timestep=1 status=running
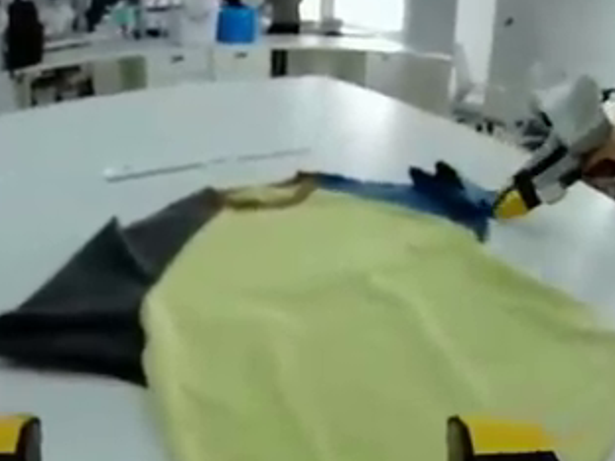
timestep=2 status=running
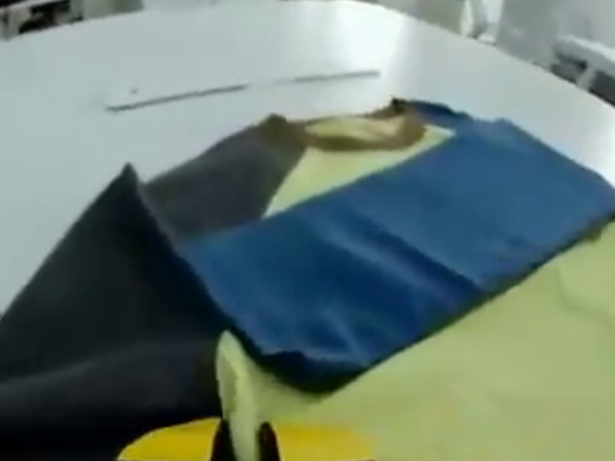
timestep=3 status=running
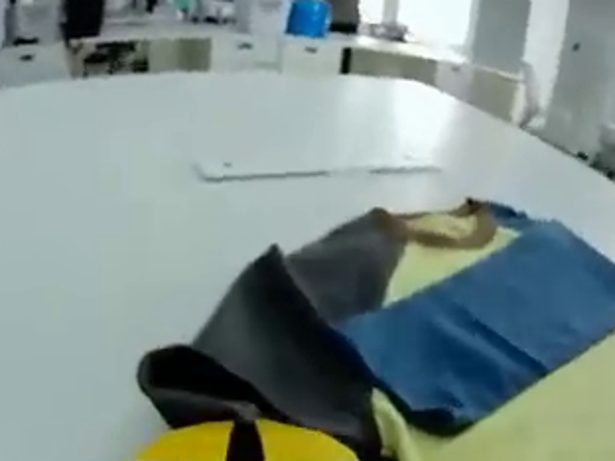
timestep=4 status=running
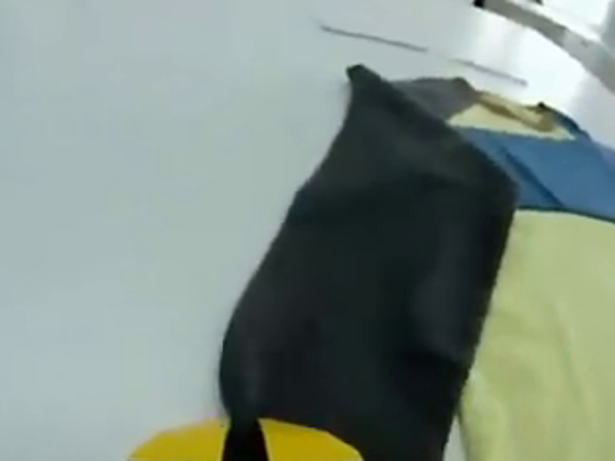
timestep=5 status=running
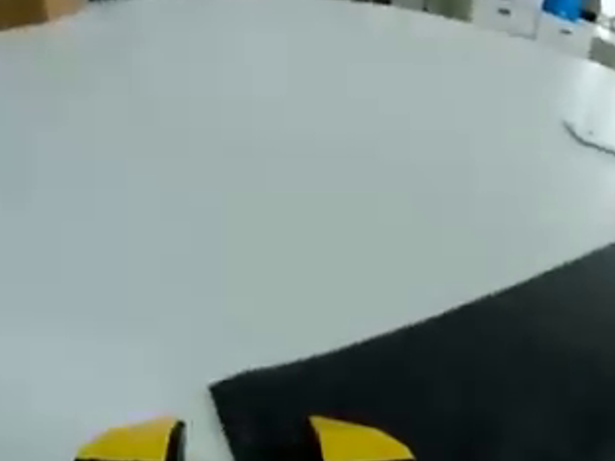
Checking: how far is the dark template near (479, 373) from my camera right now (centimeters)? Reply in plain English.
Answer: The depth is 15.9 centimetres.
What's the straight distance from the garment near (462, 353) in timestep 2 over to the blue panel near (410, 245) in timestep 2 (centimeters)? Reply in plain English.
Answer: Just about 5.7 centimetres.
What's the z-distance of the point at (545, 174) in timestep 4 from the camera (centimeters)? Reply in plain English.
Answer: 28.3 centimetres.
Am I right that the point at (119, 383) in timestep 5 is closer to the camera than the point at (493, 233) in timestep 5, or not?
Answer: yes
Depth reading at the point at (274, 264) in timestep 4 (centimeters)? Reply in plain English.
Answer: Somewhere near 16.7 centimetres.
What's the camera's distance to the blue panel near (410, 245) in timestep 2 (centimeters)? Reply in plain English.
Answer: Depth: 18.7 centimetres.
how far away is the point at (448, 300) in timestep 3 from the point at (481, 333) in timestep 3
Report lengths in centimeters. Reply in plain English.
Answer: Best guess: 3.4 centimetres.
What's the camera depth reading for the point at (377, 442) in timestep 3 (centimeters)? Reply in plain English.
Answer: That's 16.2 centimetres.
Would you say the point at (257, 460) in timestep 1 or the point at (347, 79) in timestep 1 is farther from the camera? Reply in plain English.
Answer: It would be the point at (347, 79) in timestep 1.
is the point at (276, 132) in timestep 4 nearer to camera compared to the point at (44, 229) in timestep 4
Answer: no
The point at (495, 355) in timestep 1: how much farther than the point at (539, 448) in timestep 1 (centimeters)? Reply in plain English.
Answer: The point at (495, 355) in timestep 1 sits 18.2 centimetres further back.
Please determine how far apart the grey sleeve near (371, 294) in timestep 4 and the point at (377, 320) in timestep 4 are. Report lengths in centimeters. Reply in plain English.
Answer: Approximately 1.2 centimetres.
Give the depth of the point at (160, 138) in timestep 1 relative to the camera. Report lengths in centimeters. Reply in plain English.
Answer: 62.1 centimetres from the camera.
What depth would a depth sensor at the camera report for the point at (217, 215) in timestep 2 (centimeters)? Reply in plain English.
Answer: Looks like 19.6 centimetres.
